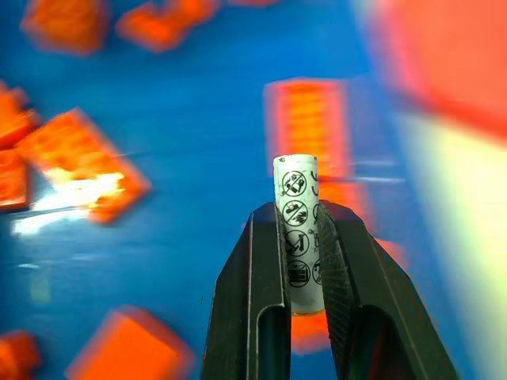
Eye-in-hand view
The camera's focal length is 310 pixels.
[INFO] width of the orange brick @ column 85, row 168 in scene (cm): 4
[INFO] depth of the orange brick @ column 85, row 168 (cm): 17
